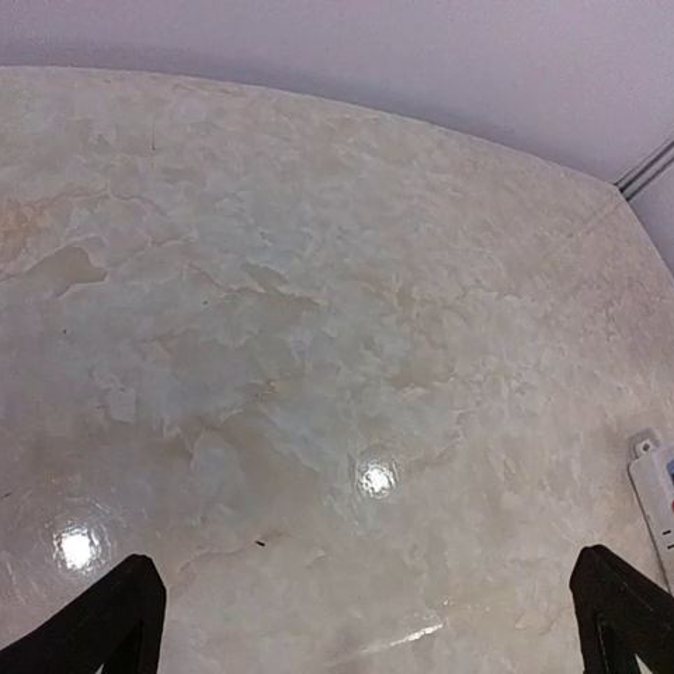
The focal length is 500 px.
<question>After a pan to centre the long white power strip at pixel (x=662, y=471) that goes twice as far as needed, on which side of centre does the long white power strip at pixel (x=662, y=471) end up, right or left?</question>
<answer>left</answer>
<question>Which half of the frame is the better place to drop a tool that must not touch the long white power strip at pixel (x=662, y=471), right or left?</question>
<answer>left</answer>
